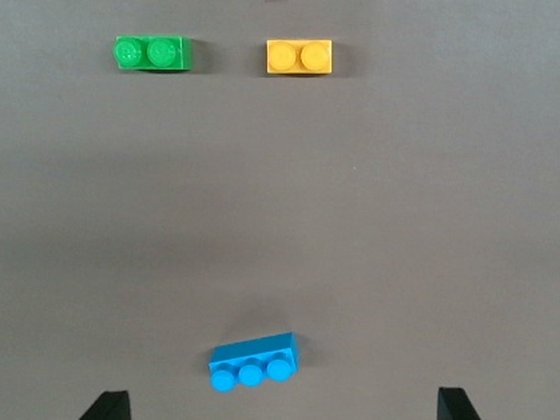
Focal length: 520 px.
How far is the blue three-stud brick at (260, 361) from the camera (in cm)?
56.5
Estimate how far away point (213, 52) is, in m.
0.53
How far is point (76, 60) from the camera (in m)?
0.53
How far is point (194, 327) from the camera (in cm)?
60.4
